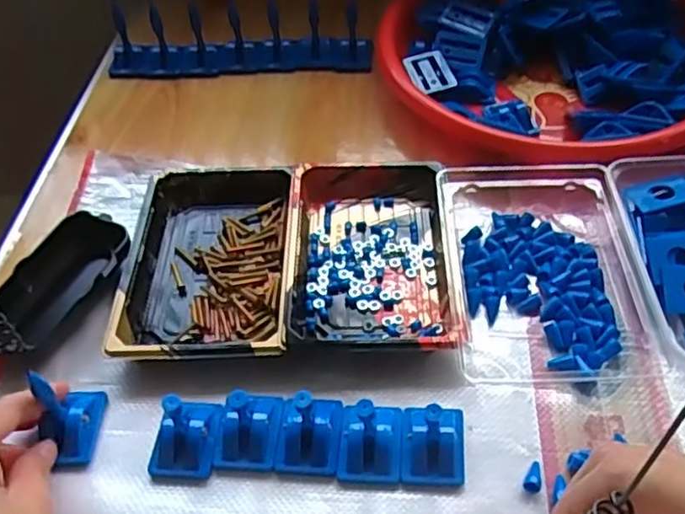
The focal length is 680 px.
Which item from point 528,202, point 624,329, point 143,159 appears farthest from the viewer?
point 143,159

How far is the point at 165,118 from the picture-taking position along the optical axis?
0.599 metres

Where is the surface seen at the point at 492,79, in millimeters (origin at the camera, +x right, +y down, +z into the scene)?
(131, -155, 584)

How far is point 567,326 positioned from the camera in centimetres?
41.6

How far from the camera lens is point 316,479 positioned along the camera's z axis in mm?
368

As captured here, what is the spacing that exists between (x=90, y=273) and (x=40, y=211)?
0.347 feet

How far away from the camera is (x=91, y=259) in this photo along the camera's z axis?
472 millimetres

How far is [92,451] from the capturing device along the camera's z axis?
15.34 inches

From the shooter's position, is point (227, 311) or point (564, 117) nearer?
point (227, 311)

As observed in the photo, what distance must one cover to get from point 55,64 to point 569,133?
2.799 feet

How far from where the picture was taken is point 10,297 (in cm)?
44.9

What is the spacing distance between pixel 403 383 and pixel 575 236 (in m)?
0.171

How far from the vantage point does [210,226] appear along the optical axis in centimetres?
49.9

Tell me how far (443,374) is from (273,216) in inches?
6.93

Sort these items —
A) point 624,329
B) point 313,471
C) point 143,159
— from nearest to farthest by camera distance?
1. point 313,471
2. point 624,329
3. point 143,159

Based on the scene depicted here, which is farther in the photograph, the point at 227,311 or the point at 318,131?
the point at 318,131

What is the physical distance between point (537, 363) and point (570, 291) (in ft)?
0.185

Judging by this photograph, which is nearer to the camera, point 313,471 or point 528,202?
point 313,471

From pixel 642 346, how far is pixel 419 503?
0.166 m

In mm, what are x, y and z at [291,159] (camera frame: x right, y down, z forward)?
(-41, -78, 547)

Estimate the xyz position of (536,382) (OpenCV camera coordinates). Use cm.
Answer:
(11.6, 7.5, 39.9)

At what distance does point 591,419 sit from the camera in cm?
38.0

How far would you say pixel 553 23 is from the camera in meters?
0.582
